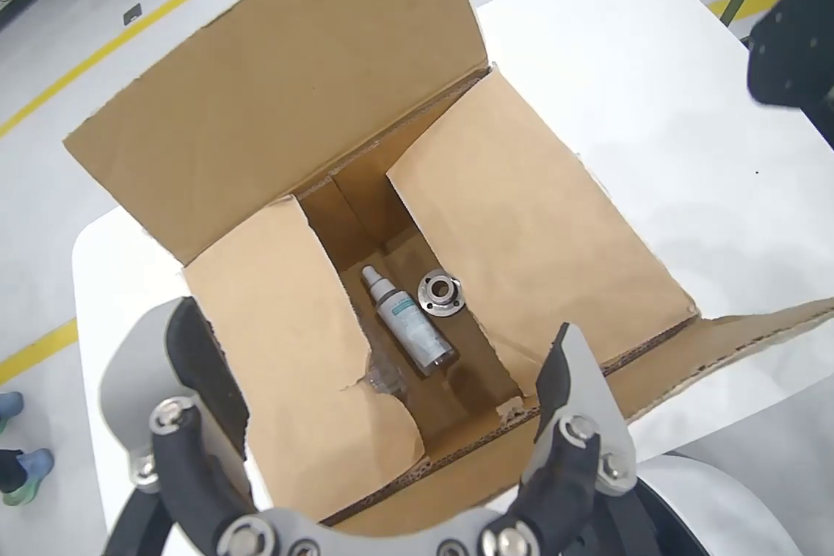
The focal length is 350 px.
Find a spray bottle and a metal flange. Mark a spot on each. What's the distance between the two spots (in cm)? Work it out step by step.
Spray bottle: pixel (404, 319), depth ≈ 36.8 cm
Metal flange: pixel (440, 289), depth ≈ 39.2 cm
Difference across the image ≈ 5.2 cm
Depth difference = 39.2 − 36.8 = 2.4 cm
Distance = √(difference across the image² + depth difference²) = √(5.2² + 2.4²) = 5.7 cm
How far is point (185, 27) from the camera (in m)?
1.57
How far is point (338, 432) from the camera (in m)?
0.23
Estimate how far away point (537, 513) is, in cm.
6.4
